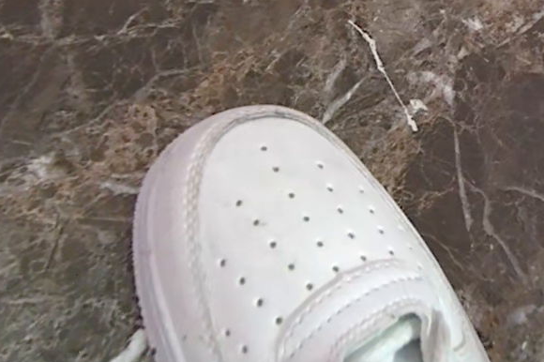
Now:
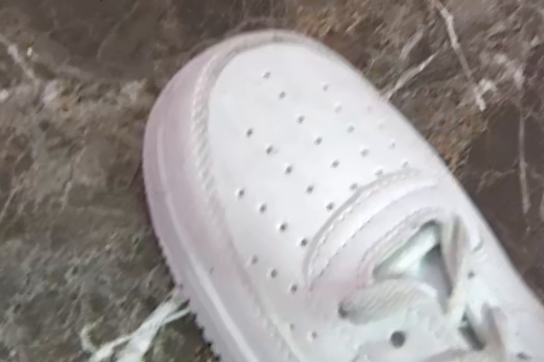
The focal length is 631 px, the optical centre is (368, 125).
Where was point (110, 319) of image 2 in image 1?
out of view
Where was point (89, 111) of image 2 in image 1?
out of view
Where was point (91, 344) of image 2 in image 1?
out of view
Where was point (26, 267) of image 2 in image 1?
out of view
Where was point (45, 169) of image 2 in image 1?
out of view
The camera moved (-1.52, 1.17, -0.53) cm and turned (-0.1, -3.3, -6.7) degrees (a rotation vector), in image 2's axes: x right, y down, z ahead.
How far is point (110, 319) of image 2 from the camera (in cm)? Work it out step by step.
Match in image 1: out of view, so can't triangulate
Depth ≈ 19.9 cm
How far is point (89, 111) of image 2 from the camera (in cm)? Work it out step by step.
Match in image 1: out of view, so can't triangulate
Depth ≈ 21.4 cm
